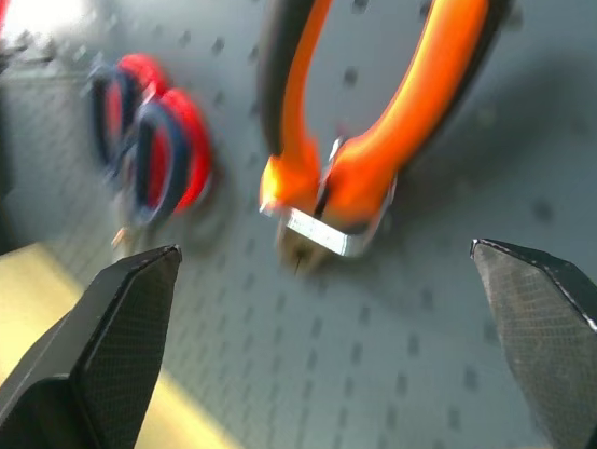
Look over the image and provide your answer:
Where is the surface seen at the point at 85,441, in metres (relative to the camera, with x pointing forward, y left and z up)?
(0.063, 0.032, -0.033)

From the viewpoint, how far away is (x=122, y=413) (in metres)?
0.070

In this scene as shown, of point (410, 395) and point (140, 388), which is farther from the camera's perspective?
point (410, 395)

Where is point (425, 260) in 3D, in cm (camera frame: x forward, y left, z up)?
(17.1, -5.0, -1.4)

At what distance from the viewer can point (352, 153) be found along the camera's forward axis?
0.142 m

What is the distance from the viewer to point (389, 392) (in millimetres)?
215

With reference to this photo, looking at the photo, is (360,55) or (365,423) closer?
(360,55)

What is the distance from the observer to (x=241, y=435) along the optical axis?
1.113ft

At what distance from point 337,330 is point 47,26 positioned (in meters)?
0.305

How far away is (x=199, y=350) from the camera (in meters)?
0.338

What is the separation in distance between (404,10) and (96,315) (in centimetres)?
12.9

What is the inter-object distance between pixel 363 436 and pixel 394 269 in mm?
117

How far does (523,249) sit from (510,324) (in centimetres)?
1.6

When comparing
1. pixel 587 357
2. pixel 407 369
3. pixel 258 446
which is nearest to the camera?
pixel 587 357

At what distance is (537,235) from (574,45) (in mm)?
58

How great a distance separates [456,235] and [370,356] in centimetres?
8.7

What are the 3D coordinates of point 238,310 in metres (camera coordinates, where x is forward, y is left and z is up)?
(0.277, 0.039, -0.056)

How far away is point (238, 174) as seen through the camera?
0.746ft

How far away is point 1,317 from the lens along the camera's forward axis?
463 mm

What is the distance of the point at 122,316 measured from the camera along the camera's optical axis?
0.231 feet

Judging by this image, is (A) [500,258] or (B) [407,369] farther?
(B) [407,369]

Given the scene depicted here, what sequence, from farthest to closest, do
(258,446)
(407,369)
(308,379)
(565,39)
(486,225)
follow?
(258,446) > (308,379) > (407,369) > (486,225) > (565,39)

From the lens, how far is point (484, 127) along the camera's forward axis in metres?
0.137
